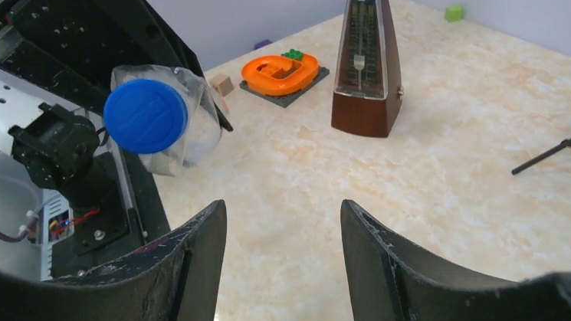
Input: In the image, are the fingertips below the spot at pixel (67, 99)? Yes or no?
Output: Yes.
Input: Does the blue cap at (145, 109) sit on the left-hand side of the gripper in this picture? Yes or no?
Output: Yes.
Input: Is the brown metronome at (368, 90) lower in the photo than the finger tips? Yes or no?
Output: No.
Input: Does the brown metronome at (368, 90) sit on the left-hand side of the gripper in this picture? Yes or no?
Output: No.
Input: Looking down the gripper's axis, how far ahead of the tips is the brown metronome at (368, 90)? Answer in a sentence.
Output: Looking down the gripper's axis, the fingertips are behind the brown metronome at (368, 90) by 29.6 cm.
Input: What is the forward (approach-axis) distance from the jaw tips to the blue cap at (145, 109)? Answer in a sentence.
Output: Along where the gripper points, the separation between its tips and the blue cap at (145, 109) is 1.7 cm.
